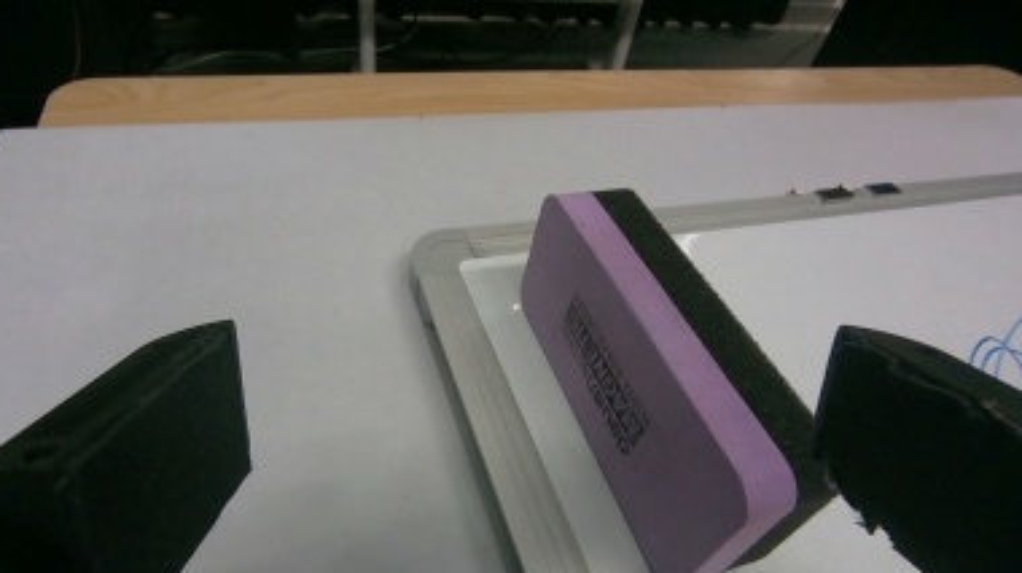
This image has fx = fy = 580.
The eraser — how long is it? Round it.
Answer:
11 centimetres
Which has the larger distance to the camera, the eraser or the bare bench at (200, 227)?
Answer:
The bare bench
